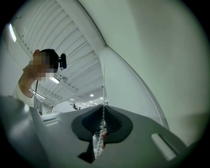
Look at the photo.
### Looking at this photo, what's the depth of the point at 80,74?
1637 millimeters

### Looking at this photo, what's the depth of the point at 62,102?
2541 millimeters

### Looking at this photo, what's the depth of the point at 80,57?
1223 millimeters

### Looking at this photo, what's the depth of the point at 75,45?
965 millimeters

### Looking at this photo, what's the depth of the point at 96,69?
1608 millimeters

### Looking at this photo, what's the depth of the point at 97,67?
1571 millimeters

